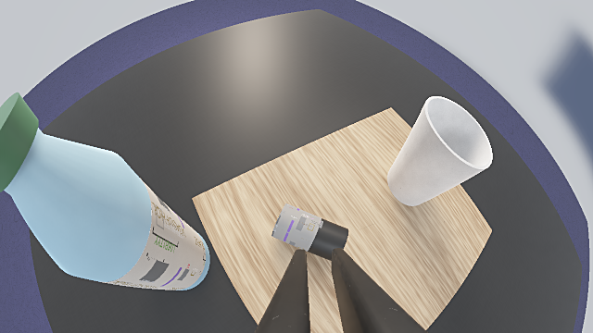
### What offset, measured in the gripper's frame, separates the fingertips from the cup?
right by 10.0 centimeters, up by 6.2 centimeters, forward by 4.5 centimeters

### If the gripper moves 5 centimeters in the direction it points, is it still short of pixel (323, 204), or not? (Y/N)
Y

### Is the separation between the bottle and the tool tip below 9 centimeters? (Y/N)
N

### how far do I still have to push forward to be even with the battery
about 5.2 centimeters

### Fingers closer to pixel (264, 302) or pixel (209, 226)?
pixel (264, 302)

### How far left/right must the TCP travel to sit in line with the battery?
left by 0.3 centimeters

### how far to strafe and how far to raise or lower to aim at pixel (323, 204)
right by 1.3 centimeters, up by 0.9 centimeters

